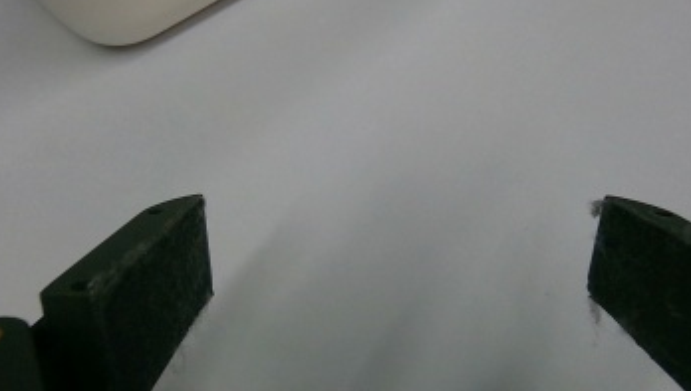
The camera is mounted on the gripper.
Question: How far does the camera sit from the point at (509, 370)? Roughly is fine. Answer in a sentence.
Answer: Along the camera's viewing axis, the point at (509, 370) is 13 cm out.

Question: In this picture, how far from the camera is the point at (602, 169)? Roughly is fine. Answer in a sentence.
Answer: The camera depth at the point at (602, 169) is 17 cm.

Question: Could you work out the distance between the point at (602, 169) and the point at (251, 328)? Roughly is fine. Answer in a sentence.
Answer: A string stretched from the point at (602, 169) to the point at (251, 328) would measure 15 cm.

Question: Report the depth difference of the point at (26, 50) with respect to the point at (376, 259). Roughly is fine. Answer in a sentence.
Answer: The depth of the point at (26, 50) exceeds that of the point at (376, 259) by 10 cm.

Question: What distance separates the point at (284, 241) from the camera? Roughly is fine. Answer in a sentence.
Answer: Measured from the camera, the point at (284, 241) is 17 cm away.

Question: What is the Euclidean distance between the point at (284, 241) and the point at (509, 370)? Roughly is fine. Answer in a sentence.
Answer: The 3D distance between the point at (284, 241) and the point at (509, 370) comes to 9 cm.

